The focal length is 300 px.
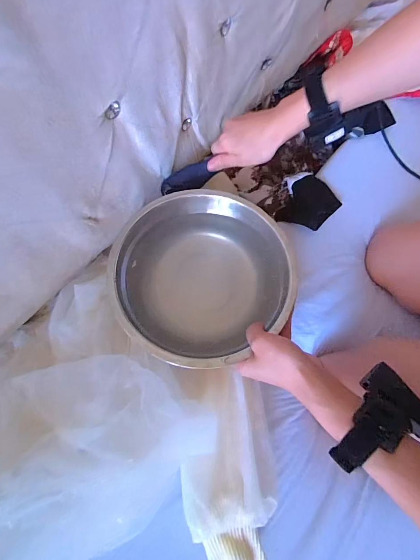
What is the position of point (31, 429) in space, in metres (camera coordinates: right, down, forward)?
(-0.183, 0.153, 0.320)

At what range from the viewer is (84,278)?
431mm

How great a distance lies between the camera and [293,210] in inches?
18.46

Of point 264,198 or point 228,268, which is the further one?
point 264,198

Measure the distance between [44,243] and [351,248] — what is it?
17.12 inches

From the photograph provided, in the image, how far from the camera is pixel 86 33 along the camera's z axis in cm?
25.7

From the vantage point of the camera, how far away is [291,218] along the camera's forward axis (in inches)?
18.23

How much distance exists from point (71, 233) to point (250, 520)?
14.63 inches

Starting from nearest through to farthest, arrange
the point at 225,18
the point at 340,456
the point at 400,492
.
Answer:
the point at 400,492 < the point at 340,456 < the point at 225,18

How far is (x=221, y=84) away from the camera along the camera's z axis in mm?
442

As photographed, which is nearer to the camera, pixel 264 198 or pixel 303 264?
pixel 303 264

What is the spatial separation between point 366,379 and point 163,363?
21.0cm

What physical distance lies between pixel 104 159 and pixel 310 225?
30.5cm

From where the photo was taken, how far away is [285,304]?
0.35 m

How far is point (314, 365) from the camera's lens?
0.980 ft

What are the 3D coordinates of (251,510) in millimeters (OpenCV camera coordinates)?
(43, 232, 311)

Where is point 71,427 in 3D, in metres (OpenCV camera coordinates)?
(-0.133, 0.141, 0.300)

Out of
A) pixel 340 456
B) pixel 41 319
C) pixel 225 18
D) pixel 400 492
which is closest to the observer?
pixel 400 492

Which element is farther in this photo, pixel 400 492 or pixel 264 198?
pixel 264 198

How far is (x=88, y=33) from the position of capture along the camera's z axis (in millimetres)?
258

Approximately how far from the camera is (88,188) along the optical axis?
1.176 ft

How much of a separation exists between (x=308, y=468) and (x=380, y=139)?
0.56m

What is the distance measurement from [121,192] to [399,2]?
868 millimetres
